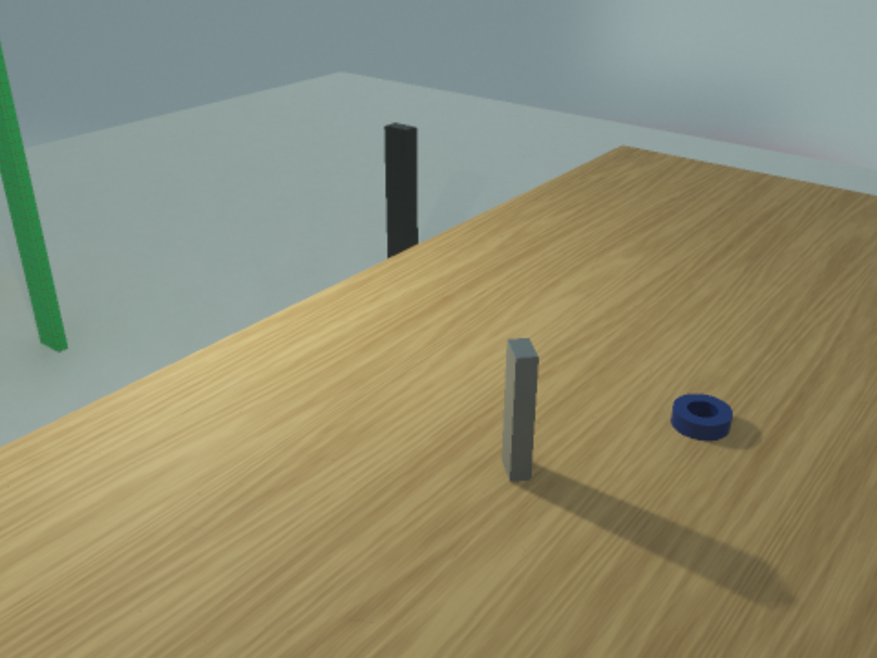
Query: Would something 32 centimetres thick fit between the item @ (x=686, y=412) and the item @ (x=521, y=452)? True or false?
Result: false
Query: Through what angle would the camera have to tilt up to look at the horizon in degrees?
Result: roughly 28°
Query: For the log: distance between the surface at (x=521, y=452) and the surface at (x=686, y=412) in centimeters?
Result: roughly 20 centimetres
